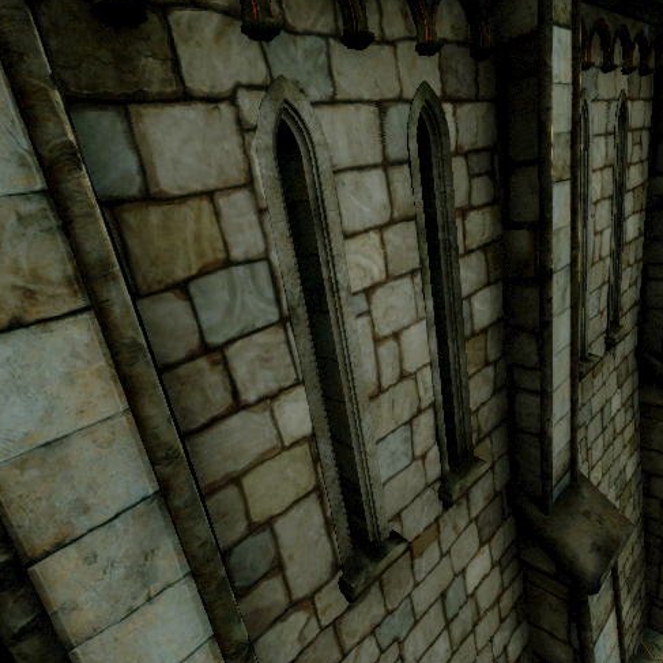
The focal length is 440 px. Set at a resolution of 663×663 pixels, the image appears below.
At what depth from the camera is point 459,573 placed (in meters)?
3.29

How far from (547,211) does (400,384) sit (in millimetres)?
1532

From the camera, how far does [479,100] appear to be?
9.13 feet

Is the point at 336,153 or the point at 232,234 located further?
the point at 336,153

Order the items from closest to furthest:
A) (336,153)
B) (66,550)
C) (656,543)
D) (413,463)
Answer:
(66,550)
(336,153)
(413,463)
(656,543)

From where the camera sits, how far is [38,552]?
1.19m

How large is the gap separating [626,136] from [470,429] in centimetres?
367

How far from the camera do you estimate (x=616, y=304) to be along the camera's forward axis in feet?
16.5

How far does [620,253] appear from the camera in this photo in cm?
485

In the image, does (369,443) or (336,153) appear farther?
(369,443)

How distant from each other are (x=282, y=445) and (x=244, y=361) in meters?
0.47

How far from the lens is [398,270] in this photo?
8.04 feet

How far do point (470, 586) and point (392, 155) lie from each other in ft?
10.6

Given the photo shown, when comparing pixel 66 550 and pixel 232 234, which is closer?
pixel 66 550

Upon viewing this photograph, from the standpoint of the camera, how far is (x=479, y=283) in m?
3.02

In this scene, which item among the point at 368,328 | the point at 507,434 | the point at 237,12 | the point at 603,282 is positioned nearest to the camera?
the point at 237,12

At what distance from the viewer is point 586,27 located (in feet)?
11.4

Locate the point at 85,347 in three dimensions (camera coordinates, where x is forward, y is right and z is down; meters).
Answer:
(1.21, -0.67, 0.05)

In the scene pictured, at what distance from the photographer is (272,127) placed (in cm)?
182

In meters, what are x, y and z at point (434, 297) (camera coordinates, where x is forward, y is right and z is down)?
(2.89, 0.69, -0.22)

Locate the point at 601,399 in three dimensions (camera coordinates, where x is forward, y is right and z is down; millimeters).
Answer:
(5021, 3155, 800)

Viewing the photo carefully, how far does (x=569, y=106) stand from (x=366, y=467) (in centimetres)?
274

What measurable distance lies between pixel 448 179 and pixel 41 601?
266 cm
